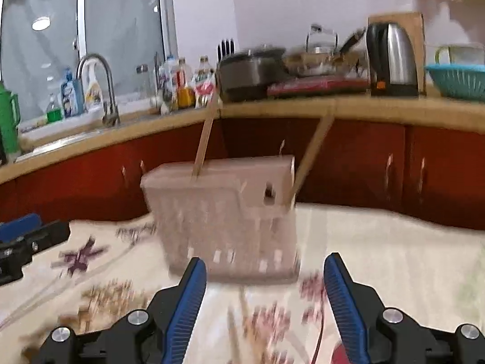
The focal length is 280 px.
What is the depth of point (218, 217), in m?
0.307
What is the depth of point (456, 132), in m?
0.443
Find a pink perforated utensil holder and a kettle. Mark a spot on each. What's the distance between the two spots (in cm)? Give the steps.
Pink perforated utensil holder: pixel (226, 216), depth ≈ 30.4 cm
Kettle: pixel (393, 71), depth ≈ 63.9 cm
Gap across the image ≈ 53.0 cm
Depth gap = 63.9 − 30.4 = 33.5 cm
Straight-line distance = √(gap across the image² + depth gap²) = √(53.0² + 33.5²) = 62.7 cm
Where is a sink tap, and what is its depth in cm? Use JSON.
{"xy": [110, 118], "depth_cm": 111.0}
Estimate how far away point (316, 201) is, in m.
0.801
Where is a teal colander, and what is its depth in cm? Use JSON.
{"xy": [461, 82], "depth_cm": 59.7}
